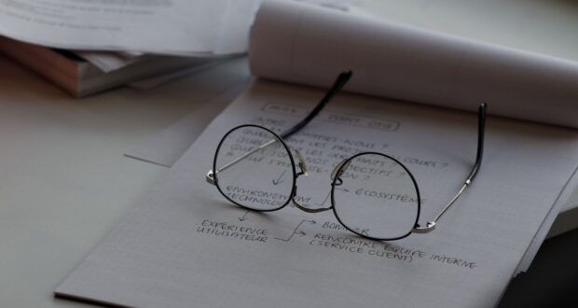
### Tell me the distance between the eyeglass temple arm located at 293,130 and the eyeglasses located at 354,180. [centimetres]
Around 8.8 centimetres

### depth from camera for the eyeglass temple arm located at 293,130
[centimetres]
Around 89.7 centimetres

### How far does the round eyeglass lens located at 376,197 sit from the eyeglass nose bridge located at 305,206 in centimetres?
Around 4.3 centimetres

### Is it more than 60 centimetres from the camera to the eyeglasses located at 354,180? Reply YES or NO.
YES

### The round eyeglass lens located at 376,197 — depth in centimetres?
Around 81.5 centimetres

### Can you tell how far the eyeglass nose bridge located at 305,206 is from the camera in centimetres?
Around 80.6 centimetres

### Quick one: depth of the spot at pixel 73,113 in centimetres?
Around 90.4 centimetres

